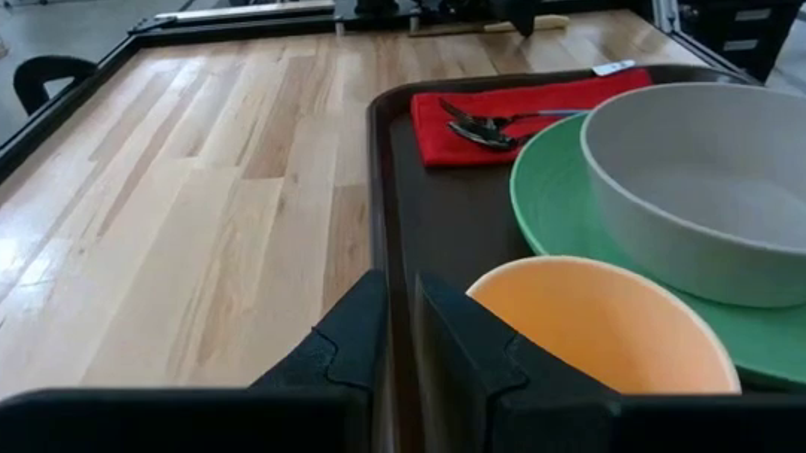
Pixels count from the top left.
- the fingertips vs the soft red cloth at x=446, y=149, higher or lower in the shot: Lower.
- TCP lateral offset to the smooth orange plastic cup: 8.1 centimeters to the right.
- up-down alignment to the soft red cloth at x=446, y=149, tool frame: 3.6 centimeters down.
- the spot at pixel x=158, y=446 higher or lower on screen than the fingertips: Lower.
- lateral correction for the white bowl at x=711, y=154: 23.1 centimeters to the right.
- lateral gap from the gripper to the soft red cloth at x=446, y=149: 6.1 centimeters to the right.
